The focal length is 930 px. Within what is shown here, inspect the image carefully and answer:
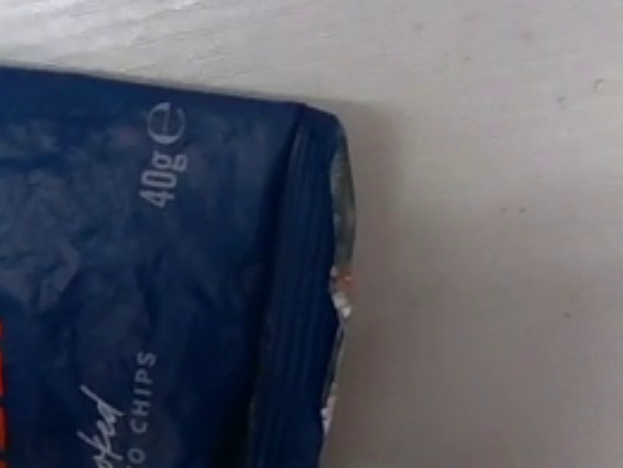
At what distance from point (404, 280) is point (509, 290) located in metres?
0.015

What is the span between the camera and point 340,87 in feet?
0.433

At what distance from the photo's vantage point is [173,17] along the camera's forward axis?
0.435 ft

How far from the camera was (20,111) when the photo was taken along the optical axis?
13.2cm

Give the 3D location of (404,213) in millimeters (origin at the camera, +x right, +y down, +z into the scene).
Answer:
(13, -3, 136)

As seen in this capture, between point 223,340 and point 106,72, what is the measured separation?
0.139ft

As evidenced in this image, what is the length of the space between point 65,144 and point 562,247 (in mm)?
70

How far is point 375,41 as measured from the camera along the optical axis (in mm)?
130

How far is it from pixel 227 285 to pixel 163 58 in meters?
0.033

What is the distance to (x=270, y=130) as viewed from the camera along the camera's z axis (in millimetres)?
127

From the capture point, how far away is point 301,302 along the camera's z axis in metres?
0.132

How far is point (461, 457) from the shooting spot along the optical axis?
0.145 m

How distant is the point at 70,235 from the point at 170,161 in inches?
0.72

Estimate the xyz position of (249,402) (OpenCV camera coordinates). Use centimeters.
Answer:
(-0.9, 2.5, 13.5)

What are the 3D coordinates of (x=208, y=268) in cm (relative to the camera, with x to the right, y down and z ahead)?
(-1.5, 0.5, 13.1)

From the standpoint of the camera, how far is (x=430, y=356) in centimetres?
14.1

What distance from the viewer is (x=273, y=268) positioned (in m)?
0.130

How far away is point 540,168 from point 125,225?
5.7cm
